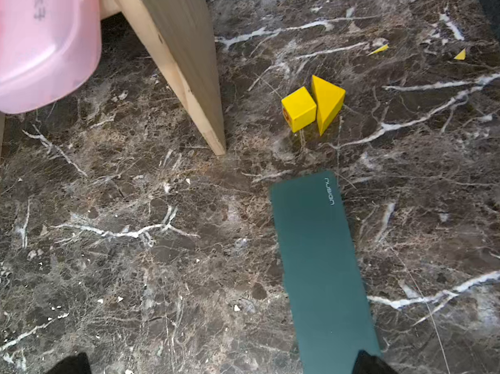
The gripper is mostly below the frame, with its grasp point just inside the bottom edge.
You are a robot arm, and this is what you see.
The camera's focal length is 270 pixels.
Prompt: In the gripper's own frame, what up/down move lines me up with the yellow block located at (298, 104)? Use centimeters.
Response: Up by 5.0 cm.

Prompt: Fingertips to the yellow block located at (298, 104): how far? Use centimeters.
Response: About 27.8 cm.

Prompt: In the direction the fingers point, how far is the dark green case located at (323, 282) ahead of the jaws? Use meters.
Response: 0.145 m.

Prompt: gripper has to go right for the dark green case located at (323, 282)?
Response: Yes

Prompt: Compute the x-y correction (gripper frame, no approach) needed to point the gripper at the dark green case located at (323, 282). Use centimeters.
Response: Right by 10.0 cm, down by 8.8 cm.

